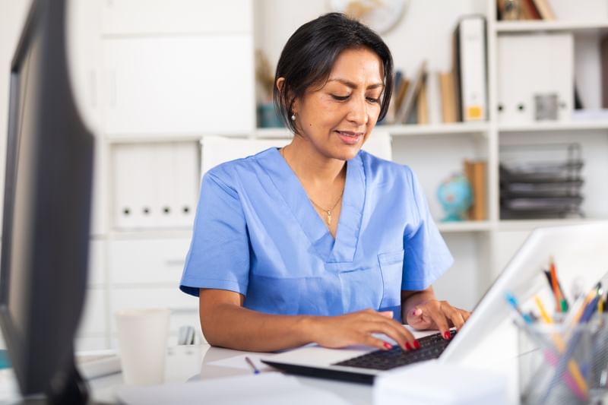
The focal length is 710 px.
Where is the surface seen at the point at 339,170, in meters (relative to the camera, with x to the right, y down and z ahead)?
(0.07, -0.07, 1.49)

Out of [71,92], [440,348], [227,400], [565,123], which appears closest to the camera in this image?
[71,92]

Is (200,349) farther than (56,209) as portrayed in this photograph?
Yes

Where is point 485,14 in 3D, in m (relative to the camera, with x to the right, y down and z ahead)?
(0.74, -0.77, 2.90)

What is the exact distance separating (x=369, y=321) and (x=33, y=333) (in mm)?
591

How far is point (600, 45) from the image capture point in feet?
9.48

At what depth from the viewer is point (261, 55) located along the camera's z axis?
2867 millimetres

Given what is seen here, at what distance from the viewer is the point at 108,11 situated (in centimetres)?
267

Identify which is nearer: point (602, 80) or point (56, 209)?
point (56, 209)

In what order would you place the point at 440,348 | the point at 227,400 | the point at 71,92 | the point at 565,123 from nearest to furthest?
the point at 71,92
the point at 227,400
the point at 440,348
the point at 565,123

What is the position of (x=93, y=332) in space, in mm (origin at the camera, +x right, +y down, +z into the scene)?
(-780, 482, 2639)

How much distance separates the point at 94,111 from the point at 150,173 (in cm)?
31

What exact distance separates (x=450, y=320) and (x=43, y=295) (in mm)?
825

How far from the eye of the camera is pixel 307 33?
1413 mm

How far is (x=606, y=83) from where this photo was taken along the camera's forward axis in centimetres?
282

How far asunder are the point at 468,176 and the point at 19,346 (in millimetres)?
2479

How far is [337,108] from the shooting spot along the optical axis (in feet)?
4.62

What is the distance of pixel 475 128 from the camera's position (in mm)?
2680

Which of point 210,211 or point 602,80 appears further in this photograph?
point 602,80

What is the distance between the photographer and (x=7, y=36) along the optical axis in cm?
272

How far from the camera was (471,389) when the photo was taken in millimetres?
572

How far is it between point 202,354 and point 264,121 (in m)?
1.81

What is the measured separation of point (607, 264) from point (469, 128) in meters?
1.83
